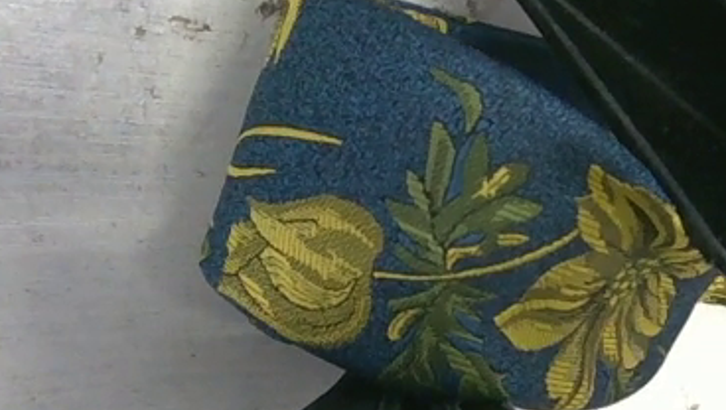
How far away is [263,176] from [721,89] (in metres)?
0.058

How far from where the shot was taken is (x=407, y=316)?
106mm

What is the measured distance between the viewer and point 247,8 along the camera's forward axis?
13.0cm

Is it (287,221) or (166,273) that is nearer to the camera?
(287,221)

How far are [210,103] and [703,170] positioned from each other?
0.071 metres

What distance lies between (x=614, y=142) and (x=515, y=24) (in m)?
0.050

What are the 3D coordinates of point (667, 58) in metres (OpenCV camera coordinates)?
(0.039, -0.019, 0.106)

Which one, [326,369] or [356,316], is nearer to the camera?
[356,316]

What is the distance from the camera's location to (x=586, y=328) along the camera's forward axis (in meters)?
0.112

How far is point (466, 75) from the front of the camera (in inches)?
4.11

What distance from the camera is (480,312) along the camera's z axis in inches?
4.21

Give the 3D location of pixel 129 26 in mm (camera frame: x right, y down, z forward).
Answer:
(-32, -24, 122)

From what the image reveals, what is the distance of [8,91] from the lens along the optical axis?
11.7 centimetres

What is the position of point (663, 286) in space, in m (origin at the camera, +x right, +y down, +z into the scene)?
(0.043, 0.012, 0.116)

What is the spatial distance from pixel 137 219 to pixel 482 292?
5.2 centimetres

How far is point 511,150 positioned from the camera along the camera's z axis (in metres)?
0.105

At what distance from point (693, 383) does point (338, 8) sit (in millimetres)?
139

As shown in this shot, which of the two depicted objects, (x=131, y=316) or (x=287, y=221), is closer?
(x=287, y=221)

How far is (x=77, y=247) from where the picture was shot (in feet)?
0.408

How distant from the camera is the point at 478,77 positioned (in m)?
0.105
